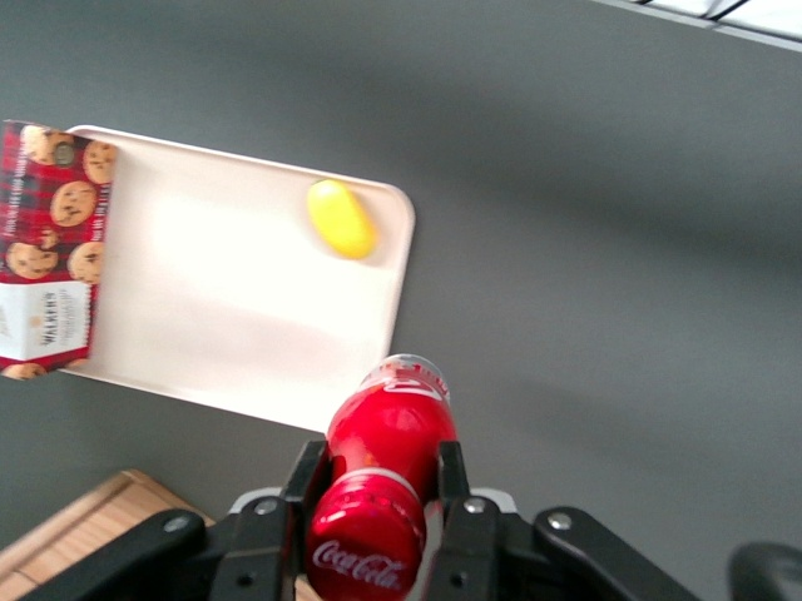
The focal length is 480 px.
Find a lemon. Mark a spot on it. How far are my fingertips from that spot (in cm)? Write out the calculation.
Where the fingertips would meet: pixel (376, 466), depth ≈ 15.5 cm
Lemon: pixel (341, 219), depth ≈ 44.6 cm
Ahead = object depth - fingertip depth = 44.6 - 15.5 = 29.1 cm
Right of the fingertips ≈ -5.0 cm
Down from the fingertips ≈ -12.9 cm
Distance = √(ahead² + right² + down²) = √(29.1² + (-5.0)² + (-12.9)²) = 32.2 cm
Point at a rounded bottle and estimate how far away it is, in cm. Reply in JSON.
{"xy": [382, 481], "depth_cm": 11.7}
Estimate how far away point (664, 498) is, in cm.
50.8
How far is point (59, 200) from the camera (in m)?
0.447
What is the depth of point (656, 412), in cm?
49.7
